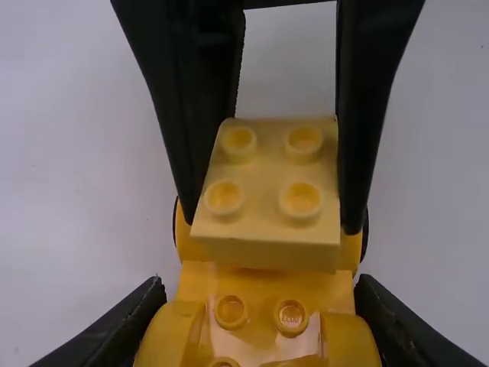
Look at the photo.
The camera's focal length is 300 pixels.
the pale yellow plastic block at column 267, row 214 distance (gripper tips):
3.5 cm.
